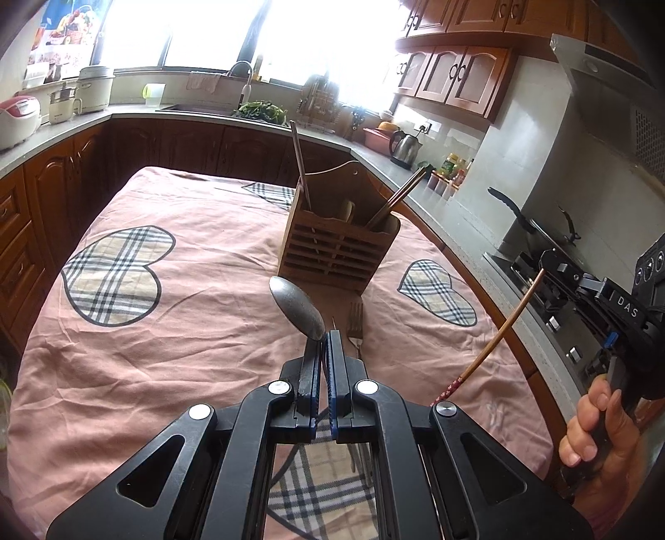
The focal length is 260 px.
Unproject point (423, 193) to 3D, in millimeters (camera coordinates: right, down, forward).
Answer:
(450, -343, 1015)

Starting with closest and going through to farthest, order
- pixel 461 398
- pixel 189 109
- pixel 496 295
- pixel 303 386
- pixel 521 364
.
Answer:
1. pixel 303 386
2. pixel 461 398
3. pixel 521 364
4. pixel 496 295
5. pixel 189 109

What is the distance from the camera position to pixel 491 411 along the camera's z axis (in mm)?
282

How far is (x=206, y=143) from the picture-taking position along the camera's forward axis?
1134 mm

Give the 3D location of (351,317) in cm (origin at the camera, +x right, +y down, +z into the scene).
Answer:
(4.4, 6.4, 36.0)

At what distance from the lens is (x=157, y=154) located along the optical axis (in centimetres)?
107.8

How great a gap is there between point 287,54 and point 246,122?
0.951 m

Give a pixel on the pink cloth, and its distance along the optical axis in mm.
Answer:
(200, 332), 254 mm

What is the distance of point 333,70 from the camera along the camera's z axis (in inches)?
62.01

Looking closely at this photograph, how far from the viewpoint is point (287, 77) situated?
153.6 centimetres

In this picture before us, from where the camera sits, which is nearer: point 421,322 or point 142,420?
point 142,420

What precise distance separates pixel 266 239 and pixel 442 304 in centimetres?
35.5

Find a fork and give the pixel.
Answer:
[355,322]

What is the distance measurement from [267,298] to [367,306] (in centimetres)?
15.5

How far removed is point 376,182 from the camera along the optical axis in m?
1.076

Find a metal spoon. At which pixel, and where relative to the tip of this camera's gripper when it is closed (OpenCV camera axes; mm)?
(296, 305), offset (-10, -21, -21)

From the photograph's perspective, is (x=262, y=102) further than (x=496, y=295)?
Yes

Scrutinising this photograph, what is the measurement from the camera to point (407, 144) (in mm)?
1399

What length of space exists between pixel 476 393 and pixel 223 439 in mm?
378

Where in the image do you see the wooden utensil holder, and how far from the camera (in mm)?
(339, 245), 348 mm

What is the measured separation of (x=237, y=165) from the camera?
126.7 cm
